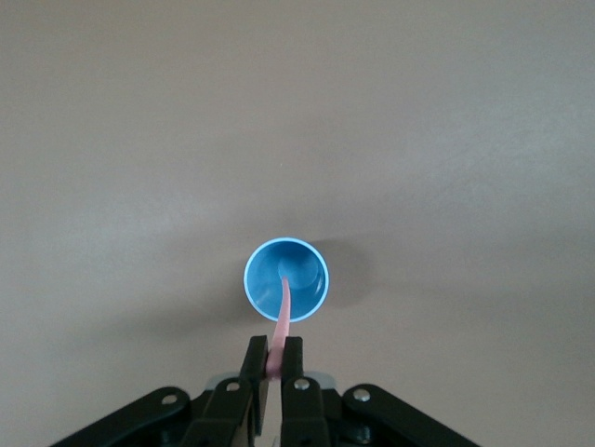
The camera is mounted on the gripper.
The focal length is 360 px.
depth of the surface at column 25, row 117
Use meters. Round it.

~0.48 m

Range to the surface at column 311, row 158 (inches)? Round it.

~17 in

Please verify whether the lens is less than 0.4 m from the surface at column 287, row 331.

yep

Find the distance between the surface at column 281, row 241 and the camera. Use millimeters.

~337 mm

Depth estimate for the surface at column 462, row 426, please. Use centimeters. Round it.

~41 cm

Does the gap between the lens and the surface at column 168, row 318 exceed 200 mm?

yep

